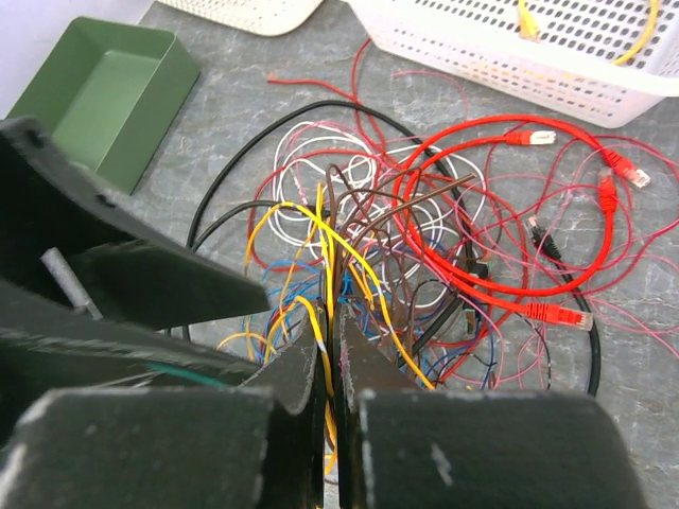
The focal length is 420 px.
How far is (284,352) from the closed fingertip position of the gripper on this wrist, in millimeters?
53

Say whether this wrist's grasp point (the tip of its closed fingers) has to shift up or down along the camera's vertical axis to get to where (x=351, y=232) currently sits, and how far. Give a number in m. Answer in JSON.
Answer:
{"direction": "up", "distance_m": 0.043}

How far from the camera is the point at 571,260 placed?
1.177 ft

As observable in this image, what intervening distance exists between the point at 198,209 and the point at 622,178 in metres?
0.420

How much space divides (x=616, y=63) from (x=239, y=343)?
45.2 centimetres

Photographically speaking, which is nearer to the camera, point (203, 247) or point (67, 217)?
point (67, 217)

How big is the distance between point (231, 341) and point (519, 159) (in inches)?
13.06

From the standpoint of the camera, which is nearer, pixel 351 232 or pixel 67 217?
pixel 67 217

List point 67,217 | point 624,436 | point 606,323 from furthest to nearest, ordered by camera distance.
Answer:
1. point 606,323
2. point 624,436
3. point 67,217

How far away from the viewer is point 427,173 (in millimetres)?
407

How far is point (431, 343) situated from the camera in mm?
357

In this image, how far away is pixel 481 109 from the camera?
0.426m

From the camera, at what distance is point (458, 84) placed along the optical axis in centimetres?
44.2

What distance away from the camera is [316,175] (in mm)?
445

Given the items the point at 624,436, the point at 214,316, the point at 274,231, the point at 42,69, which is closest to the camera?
the point at 214,316

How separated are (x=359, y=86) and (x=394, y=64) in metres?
0.047

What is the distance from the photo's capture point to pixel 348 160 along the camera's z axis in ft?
1.451

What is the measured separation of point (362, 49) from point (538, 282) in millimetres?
327

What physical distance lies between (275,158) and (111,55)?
33.4cm

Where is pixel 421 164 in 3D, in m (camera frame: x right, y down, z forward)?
(0.082, -0.089, 0.405)

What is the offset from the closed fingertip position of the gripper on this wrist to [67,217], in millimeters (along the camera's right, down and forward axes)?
(-103, -35, 11)

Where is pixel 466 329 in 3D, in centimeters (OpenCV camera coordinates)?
(11.1, 6.3, 35.6)

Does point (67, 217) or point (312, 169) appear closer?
point (67, 217)

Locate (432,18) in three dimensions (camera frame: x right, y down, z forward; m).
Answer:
(0.080, -0.200, 0.347)

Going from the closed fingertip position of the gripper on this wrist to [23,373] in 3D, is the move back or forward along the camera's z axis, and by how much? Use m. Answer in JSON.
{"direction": "back", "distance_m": 0.023}

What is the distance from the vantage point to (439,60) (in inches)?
16.66

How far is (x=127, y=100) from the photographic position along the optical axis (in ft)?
1.812
